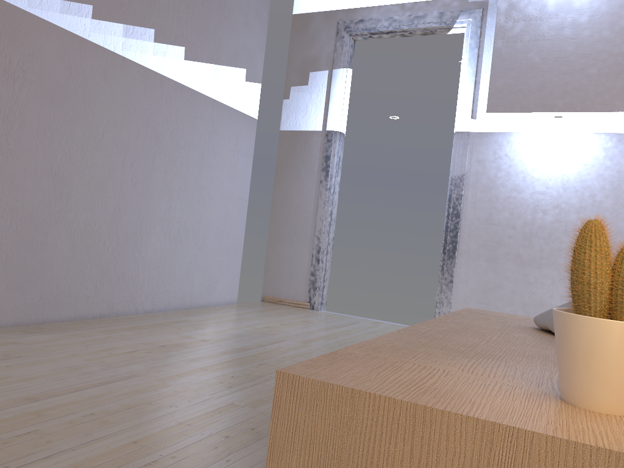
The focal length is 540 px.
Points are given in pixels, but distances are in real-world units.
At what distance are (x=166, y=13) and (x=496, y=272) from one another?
246cm

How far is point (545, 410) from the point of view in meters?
0.73

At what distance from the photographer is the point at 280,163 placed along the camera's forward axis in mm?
4106

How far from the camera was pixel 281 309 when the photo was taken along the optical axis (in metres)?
3.77

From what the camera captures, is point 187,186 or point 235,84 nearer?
point 187,186

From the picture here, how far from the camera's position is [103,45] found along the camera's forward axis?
2584 millimetres

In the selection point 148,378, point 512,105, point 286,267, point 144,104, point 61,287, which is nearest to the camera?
point 148,378

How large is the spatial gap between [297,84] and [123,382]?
293 cm

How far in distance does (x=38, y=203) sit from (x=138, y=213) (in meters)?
0.59

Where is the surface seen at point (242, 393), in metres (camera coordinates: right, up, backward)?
(-0.22, -0.50, -1.69)

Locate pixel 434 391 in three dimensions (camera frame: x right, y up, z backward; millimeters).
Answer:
(173, -223, -767)

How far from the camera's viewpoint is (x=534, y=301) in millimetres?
3262

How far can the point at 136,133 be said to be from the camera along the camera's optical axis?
2818mm

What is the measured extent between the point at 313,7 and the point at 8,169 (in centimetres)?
266

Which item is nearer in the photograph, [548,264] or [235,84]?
[548,264]

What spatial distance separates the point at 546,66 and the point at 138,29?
2.26 meters

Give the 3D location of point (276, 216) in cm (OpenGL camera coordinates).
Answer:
(-27, 14, -409)

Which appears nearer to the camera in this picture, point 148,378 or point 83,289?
point 148,378

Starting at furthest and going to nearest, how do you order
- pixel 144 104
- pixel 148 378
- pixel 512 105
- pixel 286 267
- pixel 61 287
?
pixel 286 267 > pixel 512 105 > pixel 144 104 > pixel 61 287 > pixel 148 378

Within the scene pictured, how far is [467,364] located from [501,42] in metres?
2.76

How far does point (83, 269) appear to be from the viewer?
2598 mm

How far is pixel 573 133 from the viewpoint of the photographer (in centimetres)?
322

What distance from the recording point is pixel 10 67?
218 centimetres
